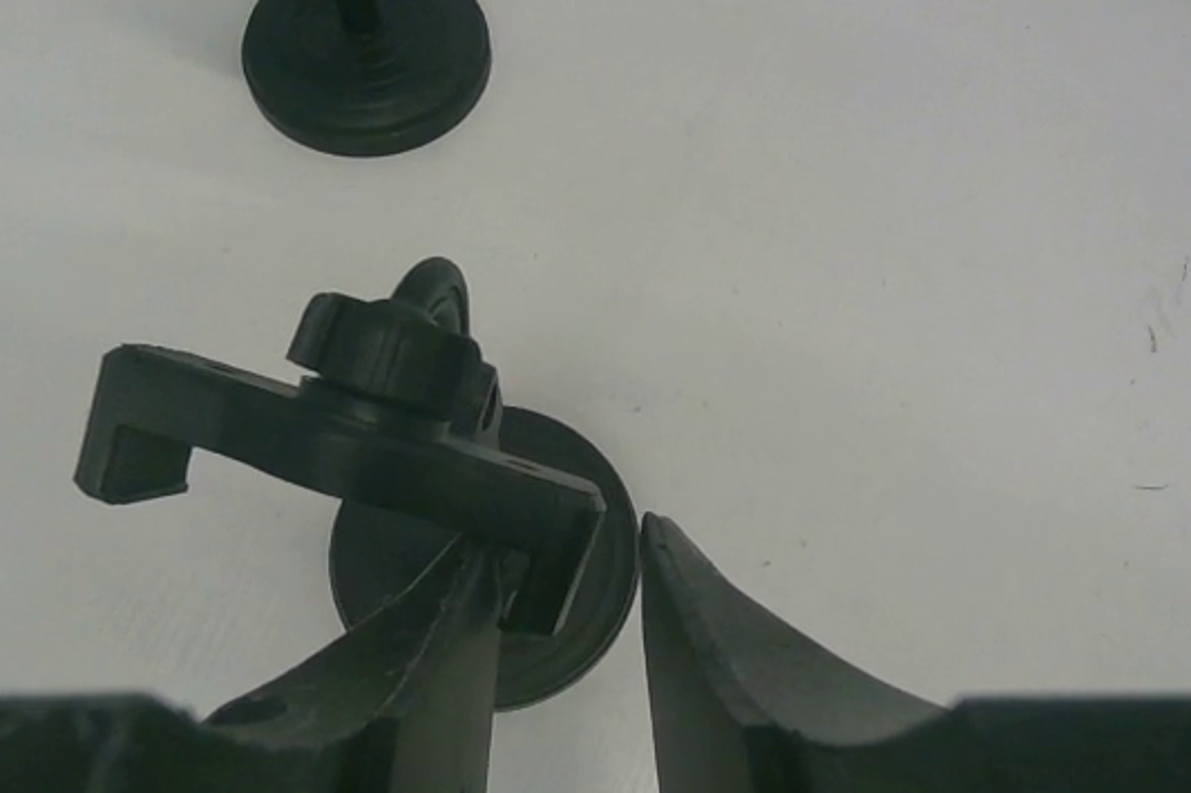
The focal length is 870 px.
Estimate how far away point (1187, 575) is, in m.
0.333
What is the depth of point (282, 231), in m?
0.371
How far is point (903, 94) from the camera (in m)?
0.414
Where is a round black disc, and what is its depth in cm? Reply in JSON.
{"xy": [347, 94], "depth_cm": 37.8}
